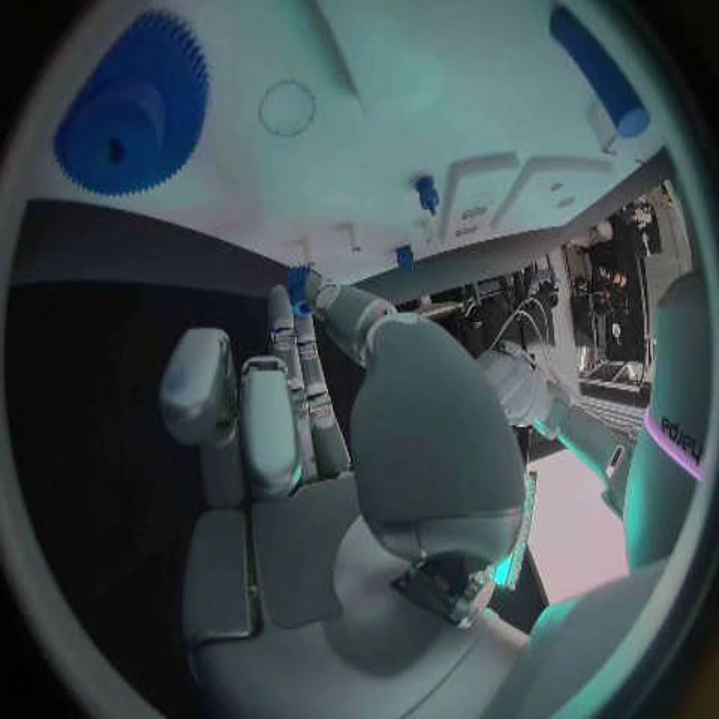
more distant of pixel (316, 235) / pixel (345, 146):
Pixel (316, 235)
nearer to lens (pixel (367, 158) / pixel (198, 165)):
Pixel (198, 165)
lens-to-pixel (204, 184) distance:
2.9 inches
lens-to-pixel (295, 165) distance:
3.4 inches
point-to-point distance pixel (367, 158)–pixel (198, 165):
3.5 inches
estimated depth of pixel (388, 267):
11.4 inches
